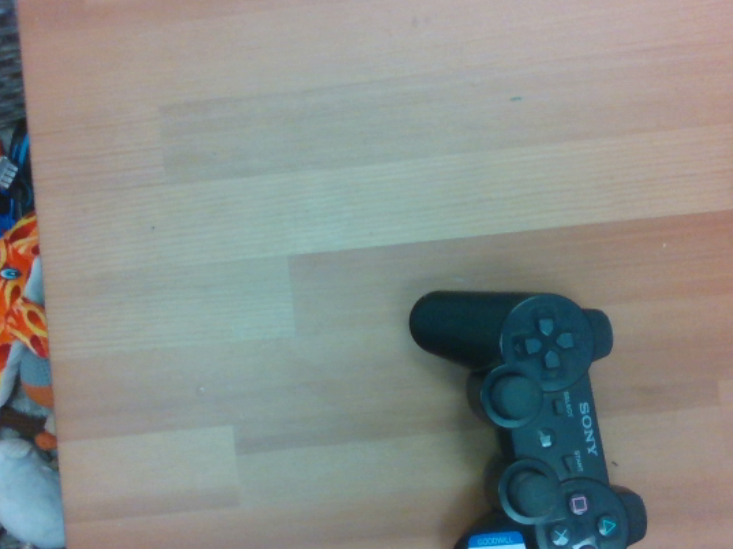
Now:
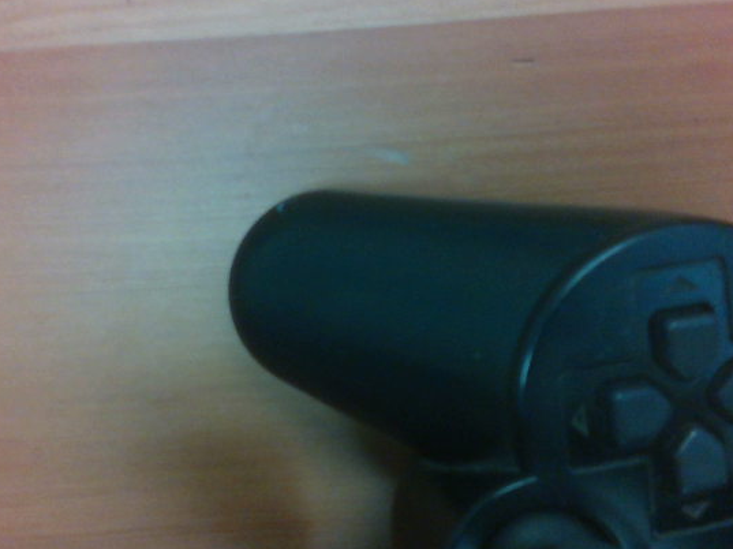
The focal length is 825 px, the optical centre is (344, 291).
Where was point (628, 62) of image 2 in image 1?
[536, 246]
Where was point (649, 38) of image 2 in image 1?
[543, 239]
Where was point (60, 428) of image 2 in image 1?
[348, 376]
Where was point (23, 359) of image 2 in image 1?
[335, 352]
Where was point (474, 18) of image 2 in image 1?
[484, 234]
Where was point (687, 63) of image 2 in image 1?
[556, 246]
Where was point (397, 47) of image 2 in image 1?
[459, 244]
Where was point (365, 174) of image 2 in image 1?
[450, 286]
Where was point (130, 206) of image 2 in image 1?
[371, 299]
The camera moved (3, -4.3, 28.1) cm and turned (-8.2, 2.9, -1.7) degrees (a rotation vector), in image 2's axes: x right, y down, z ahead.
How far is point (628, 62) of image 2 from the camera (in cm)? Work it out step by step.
Match in image 1: (536, 246)
Lens distortion: small
With the camera's turn undone = (536, 246) rotated by (8.2, -2.9, 1.7) degrees = (498, 132)
Parallax in x = 498 - 628 = -130 px
Pixels from centre = 498 - 344 = 154 px
Depth = (focal length * move right - pixels from centre * move ahead) / parallax = (825 * 3 - 154 * 28.1) / (-130) = (2475 - 4327.4) / (-130) = -1852.4 / (-130) = 14.2 cm
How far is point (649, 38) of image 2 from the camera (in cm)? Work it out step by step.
Match in image 1: (543, 239)
Lens distortion: small
With the camera's turn undone = (543, 239) rotated by (8.2, -2.9, 1.7) degrees = (506, 125)
Parallax in x = 506 - 649 = -143 px
Pixels from centre = 506 - 344 = 162 px
Depth = (focal length * move right - pixels from centre * move ahead) / parallax = (825 * 3 - 162 * 28.1) / (-143) = (2475 - 4552.2) / (-143) = -2077.2 / (-143) = 14.5 cm
